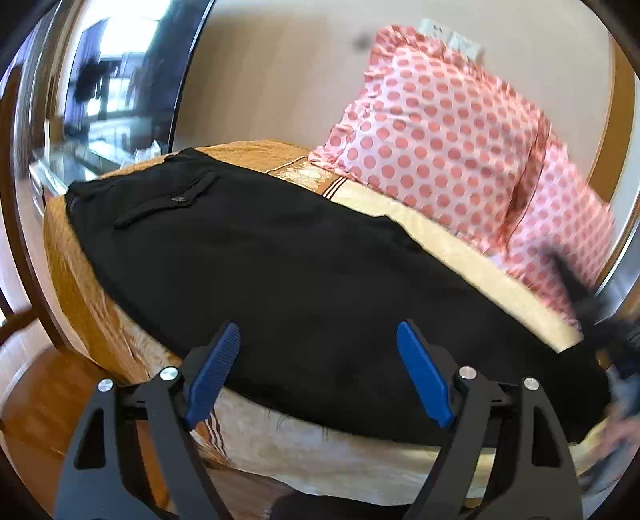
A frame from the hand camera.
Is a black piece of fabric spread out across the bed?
Yes, a black piece of fabric is spread out across the bed.
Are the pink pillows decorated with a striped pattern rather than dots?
No, the pink pillows are decorated with dots.
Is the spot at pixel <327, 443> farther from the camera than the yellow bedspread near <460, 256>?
no
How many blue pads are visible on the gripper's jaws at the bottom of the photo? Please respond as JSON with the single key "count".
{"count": 2}
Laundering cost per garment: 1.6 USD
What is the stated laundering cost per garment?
1.6 USD per garment
